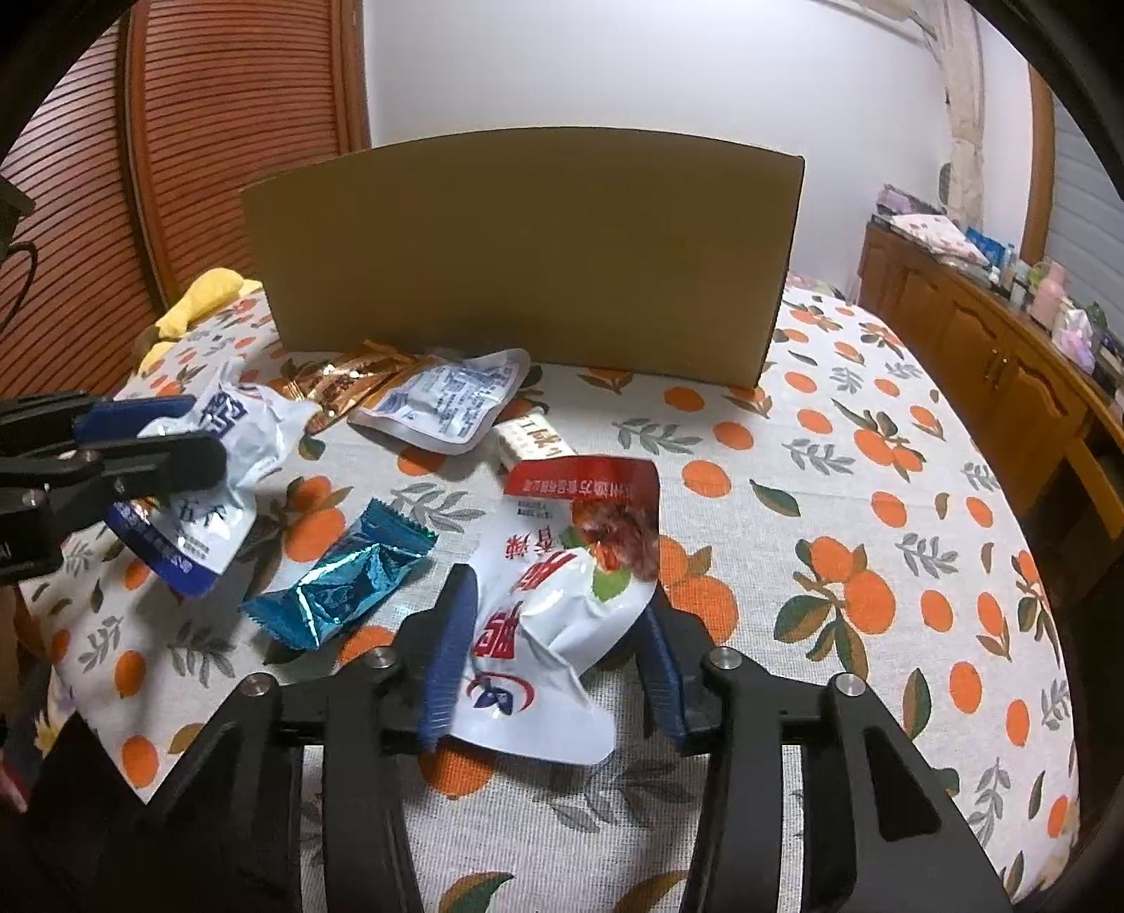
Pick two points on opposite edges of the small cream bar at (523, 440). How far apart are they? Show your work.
True size ~ 2.2 cm
Edge pixels: (499, 448), (556, 431)
Size in the image = sqrt((556 - 499)**2 + (448 - 431)**2) = 59 px
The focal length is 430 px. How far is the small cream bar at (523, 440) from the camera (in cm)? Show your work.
Distance from the camera = focal length * true size / size in the image = 430 * 2.2 / 59 = 16.0 cm
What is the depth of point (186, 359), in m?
0.274
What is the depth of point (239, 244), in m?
0.689
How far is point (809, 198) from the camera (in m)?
1.489
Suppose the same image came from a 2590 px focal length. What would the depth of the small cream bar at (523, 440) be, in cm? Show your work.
Distance from the camera = focal length * true size / size in the image = 2590 * 2.2 / 59 = 96.6 cm
